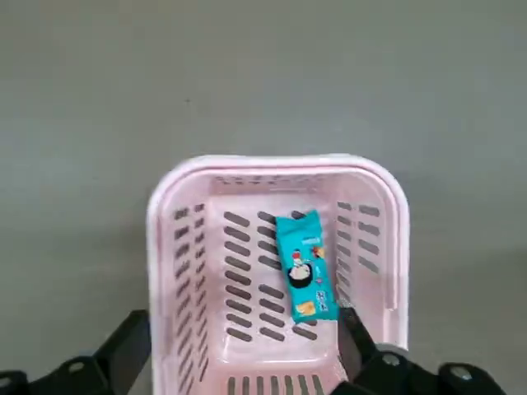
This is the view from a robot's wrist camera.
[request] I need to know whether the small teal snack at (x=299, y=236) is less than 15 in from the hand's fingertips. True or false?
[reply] True.
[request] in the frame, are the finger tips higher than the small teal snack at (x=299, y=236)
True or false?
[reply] False.
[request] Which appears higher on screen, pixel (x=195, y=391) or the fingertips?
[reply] The fingertips.
